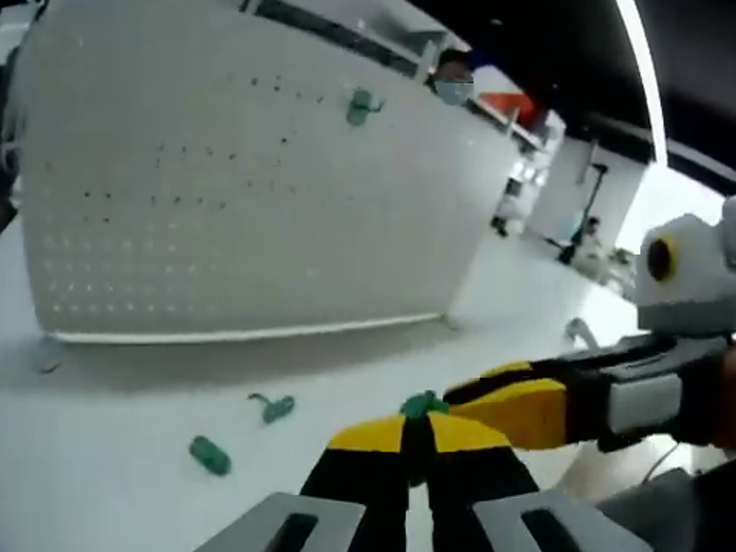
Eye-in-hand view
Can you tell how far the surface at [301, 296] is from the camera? About 44.4 centimetres from the camera.
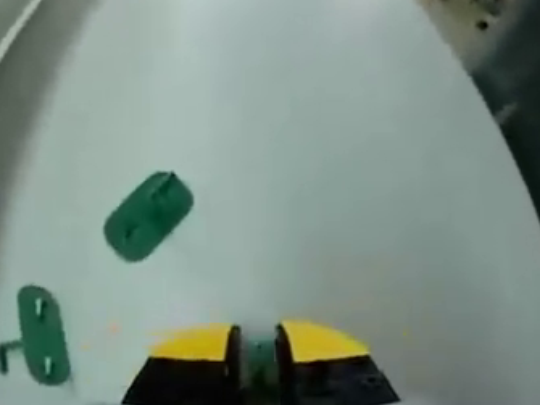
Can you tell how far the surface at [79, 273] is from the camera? About 13.9 centimetres from the camera.
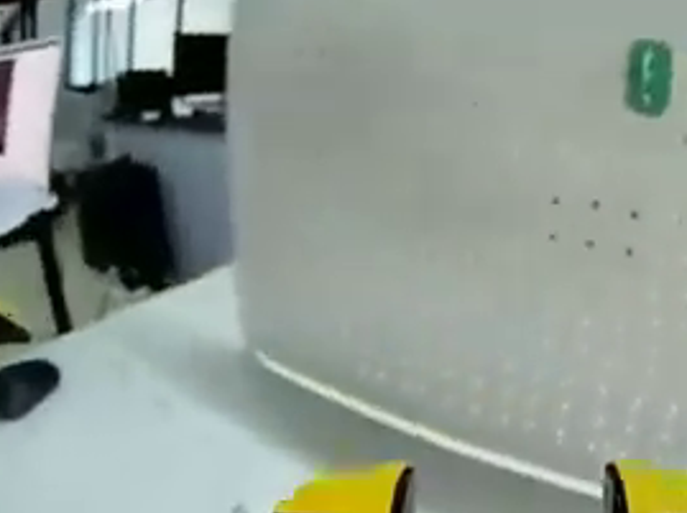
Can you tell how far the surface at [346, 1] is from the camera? About 38.1 centimetres from the camera.
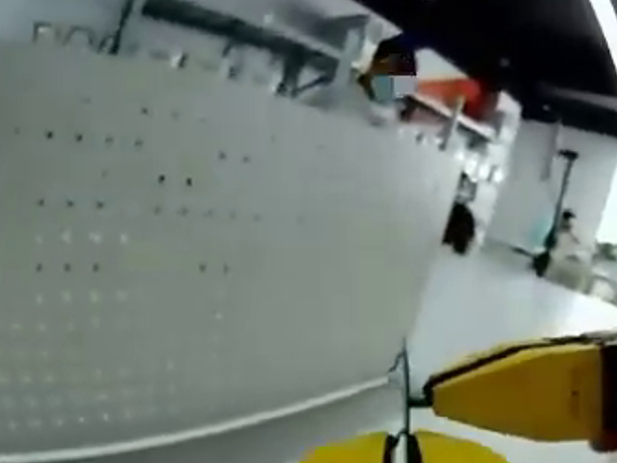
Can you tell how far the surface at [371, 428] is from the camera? About 47.2 centimetres from the camera.
